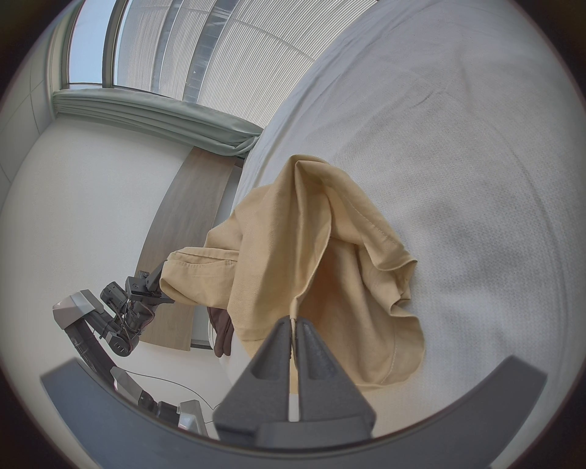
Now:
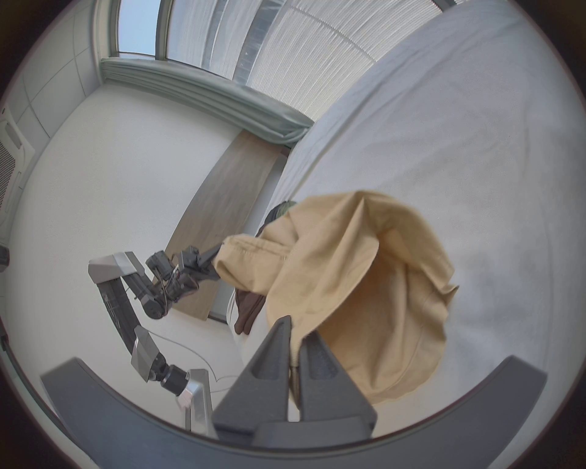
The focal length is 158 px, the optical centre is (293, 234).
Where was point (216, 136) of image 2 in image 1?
[168, 157]
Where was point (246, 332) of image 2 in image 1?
[227, 353]
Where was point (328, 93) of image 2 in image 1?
[273, 98]
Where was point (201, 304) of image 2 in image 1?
[181, 334]
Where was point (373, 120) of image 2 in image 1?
[311, 111]
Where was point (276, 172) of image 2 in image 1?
[233, 184]
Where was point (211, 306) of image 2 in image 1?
[191, 334]
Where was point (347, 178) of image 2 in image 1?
hidden
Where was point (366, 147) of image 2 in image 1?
[306, 138]
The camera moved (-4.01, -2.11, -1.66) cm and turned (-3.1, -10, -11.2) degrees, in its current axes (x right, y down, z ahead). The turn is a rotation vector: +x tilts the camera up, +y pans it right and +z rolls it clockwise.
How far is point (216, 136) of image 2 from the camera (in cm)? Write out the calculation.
Match in image 1: (168, 157)
Lens distortion: too large to triangulate
Depth by eye ≈ 109.8 cm
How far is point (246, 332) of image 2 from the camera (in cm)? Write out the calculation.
Match in image 1: (227, 353)
Lens distortion: too large to triangulate
Depth by eye ≈ 45.9 cm
